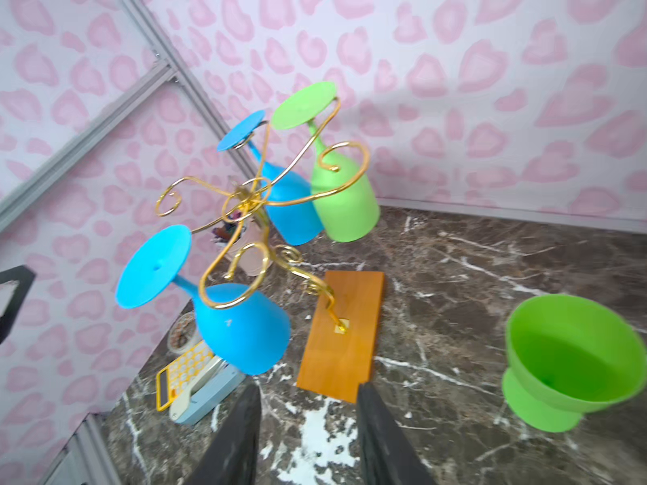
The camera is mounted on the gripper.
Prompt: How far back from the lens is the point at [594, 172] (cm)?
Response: That's 41.6 centimetres.

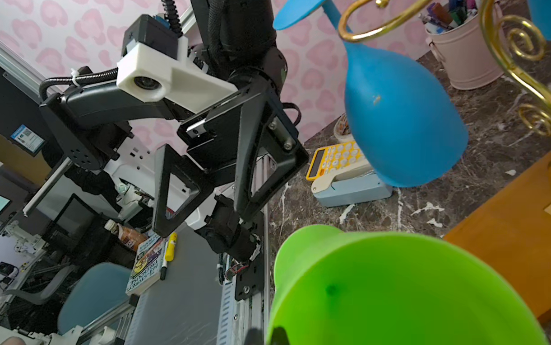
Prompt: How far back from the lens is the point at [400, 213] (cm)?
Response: That's 48.4 centimetres.

